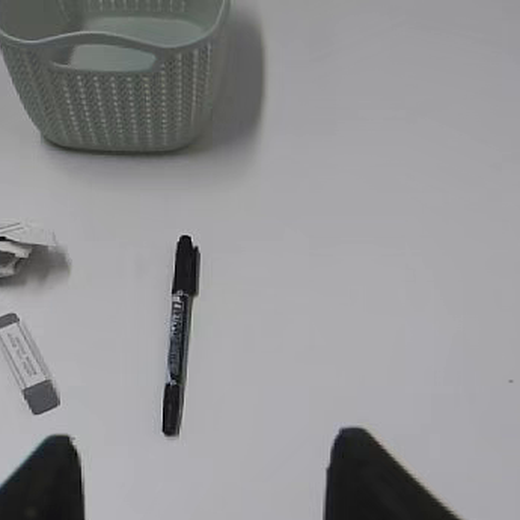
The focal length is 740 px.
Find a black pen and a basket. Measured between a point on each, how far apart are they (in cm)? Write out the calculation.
Black pen: pixel (187, 255), depth ≈ 44.7 cm
Basket: pixel (119, 76), depth ≈ 45.5 cm
Difference in the image plane ≈ 11.8 cm
Depth difference = 45.5 − 44.7 = 0.8 cm
Straight-line distance = √(difference in the image plane² + depth difference²) = √(11.8² + 0.8²) = 11.8 cm
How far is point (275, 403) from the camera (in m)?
0.392
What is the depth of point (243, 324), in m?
0.425
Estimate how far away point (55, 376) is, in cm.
40.3
